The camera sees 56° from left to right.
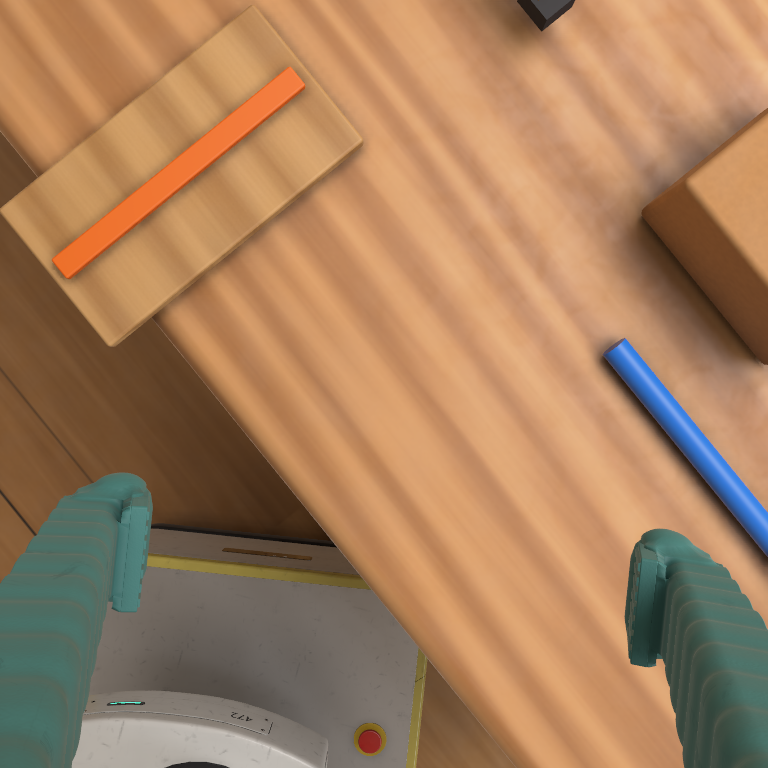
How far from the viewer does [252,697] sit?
103.7 cm

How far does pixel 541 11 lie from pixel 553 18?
1.4cm

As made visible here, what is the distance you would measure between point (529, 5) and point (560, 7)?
2.3cm

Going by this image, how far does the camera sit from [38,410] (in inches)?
51.95

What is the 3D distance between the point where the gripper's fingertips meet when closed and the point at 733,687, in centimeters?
16.4

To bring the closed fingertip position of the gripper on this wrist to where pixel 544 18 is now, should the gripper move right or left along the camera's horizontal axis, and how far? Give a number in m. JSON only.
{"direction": "right", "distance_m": 0.118}

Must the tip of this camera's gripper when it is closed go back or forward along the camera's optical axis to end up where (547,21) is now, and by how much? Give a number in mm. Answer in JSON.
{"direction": "forward", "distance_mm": 245}

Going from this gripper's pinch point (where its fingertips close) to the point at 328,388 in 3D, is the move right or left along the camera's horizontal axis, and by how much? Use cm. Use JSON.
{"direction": "left", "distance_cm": 4.6}

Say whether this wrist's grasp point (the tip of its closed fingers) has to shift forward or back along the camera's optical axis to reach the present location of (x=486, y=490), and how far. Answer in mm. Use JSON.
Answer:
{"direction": "forward", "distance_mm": 283}

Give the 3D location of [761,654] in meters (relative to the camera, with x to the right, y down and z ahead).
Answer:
(0.088, 0.063, 0.168)

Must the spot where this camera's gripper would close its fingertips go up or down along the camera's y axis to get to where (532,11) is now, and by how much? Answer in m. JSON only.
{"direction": "up", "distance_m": 0.352}

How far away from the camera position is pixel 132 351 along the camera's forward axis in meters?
1.32

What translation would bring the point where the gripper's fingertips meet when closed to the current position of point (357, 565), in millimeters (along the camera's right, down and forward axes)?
(-23, 76, 290)

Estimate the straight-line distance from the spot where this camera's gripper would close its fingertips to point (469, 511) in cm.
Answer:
29.3

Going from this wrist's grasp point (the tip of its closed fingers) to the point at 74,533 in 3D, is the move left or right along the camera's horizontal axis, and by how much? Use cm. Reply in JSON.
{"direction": "left", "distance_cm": 9.5}

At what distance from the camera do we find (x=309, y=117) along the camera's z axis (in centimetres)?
56.6

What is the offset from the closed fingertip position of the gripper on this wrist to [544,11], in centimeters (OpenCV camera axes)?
(11.7, -34.8, 24.0)

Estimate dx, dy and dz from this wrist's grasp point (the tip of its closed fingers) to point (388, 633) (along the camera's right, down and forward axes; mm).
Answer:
(5, 288, 742)

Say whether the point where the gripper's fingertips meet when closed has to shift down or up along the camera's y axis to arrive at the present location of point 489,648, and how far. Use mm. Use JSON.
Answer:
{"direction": "down", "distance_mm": 141}
